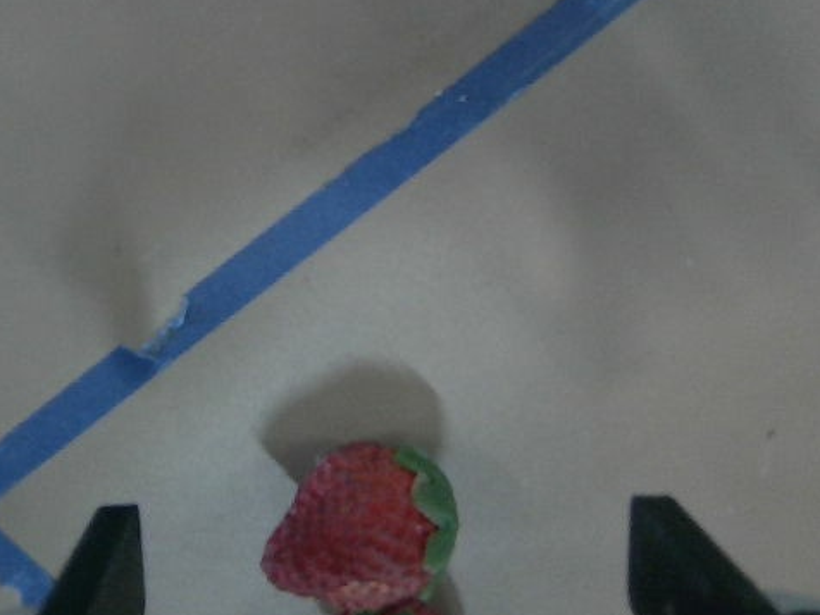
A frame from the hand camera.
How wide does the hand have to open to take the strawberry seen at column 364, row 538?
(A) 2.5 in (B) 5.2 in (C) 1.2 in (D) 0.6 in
C
